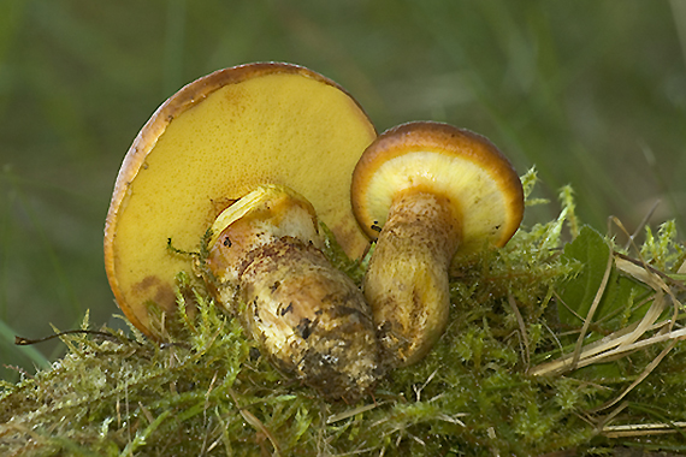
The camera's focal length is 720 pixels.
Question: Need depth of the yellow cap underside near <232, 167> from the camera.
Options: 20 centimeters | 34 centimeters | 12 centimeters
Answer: 20 centimeters

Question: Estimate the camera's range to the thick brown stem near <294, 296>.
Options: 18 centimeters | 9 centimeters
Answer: 18 centimeters

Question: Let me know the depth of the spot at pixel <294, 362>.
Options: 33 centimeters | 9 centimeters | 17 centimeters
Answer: 17 centimeters

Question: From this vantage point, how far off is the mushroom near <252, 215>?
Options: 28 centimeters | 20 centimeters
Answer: 20 centimeters

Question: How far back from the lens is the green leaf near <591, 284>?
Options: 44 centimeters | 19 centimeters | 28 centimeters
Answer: 19 centimeters

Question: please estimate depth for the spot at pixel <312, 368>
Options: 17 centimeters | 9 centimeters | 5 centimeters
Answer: 17 centimeters

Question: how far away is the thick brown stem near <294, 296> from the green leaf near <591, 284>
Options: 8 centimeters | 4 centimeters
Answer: 8 centimeters

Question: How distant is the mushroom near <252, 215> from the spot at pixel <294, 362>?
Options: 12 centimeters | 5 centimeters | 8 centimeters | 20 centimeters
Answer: 5 centimeters

